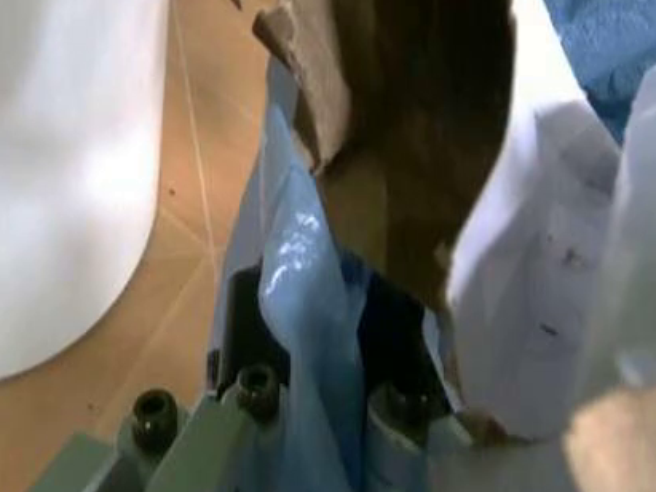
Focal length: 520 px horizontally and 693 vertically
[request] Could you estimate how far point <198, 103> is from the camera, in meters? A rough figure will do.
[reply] 0.60 meters.
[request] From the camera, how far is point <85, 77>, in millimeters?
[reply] 273 millimeters.
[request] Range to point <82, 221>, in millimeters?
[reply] 350 millimeters.
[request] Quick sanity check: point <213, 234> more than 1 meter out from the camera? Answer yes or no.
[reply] No.
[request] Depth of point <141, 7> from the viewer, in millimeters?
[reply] 292 millimeters.
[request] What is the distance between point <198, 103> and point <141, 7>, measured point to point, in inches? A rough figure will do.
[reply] 12 inches.
